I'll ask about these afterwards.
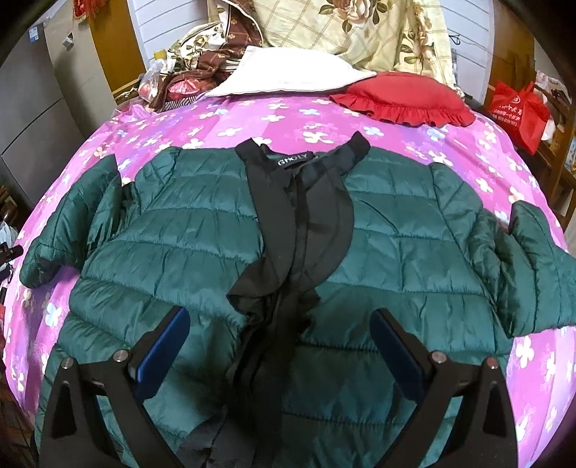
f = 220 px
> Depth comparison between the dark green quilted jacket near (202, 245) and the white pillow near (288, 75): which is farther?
The white pillow.
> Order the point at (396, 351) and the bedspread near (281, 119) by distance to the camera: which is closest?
The point at (396, 351).
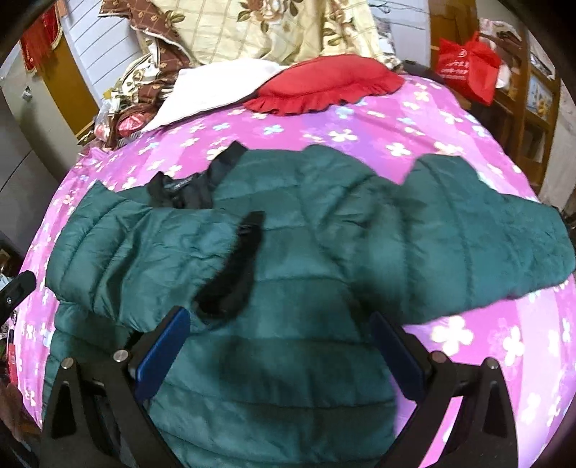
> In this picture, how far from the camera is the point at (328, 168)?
8.8 in.
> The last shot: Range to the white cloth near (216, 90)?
18.4 in.
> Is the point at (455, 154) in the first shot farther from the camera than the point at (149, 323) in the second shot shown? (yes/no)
Yes.
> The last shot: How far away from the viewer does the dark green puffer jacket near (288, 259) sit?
7.3 in.
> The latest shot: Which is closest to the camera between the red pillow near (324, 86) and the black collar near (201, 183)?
The black collar.
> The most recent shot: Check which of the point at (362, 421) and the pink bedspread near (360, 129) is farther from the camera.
The pink bedspread near (360, 129).
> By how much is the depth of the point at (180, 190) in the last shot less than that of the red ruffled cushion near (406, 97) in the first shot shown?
2.5 in.
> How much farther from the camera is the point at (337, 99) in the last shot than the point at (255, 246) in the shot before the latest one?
7.3 in.
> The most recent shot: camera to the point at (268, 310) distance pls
6.5 in.
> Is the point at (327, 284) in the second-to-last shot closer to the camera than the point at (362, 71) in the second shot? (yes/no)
Yes.
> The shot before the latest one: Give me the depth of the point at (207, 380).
4.8 in.
